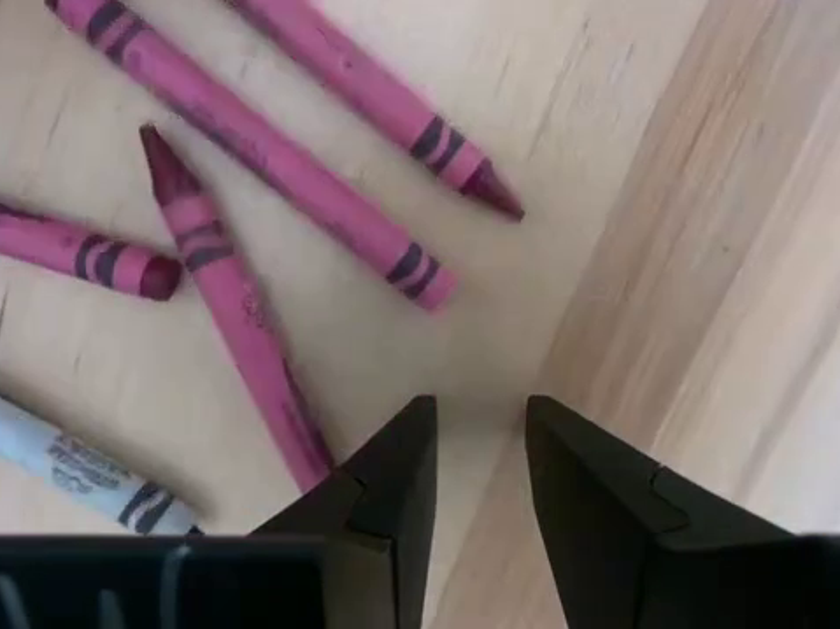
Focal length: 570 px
Suppose a sheet of paper hides the photo's right half. Would most of the pink crayon seen at (228, 282) be hidden? -> no
To push the magenta crayon seen at (162, 69) away from the gripper, which side of it should your hand go on, right or left, as seen from the camera? -> right
Taking rightward in the camera view as positive, is the sideways position of the pink crayon seen at (228, 282) minus that of the gripper negative or positive? -> negative
Which way should a virtual pan shift the view, left or right, so that the magenta crayon seen at (162, 69) drifts toward the centre? -> left
